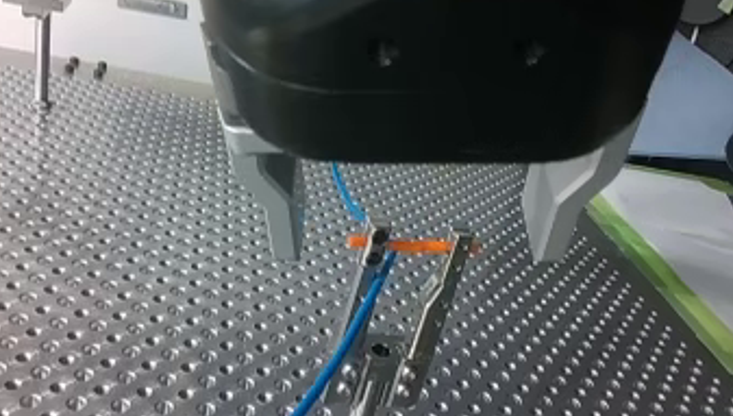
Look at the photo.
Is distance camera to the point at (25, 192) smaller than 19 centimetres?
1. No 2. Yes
1. No
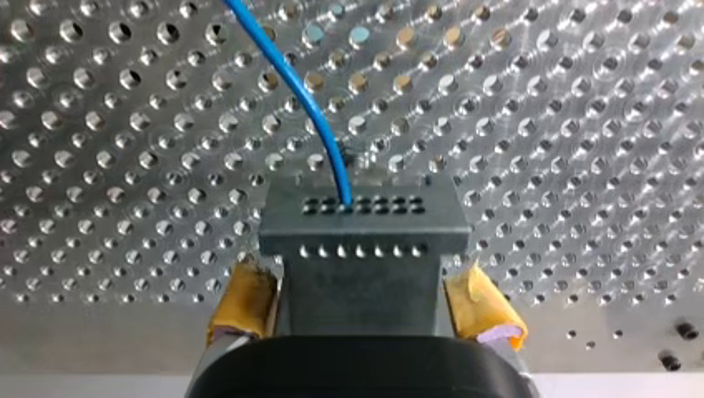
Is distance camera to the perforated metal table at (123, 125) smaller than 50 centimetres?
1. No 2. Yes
2. Yes
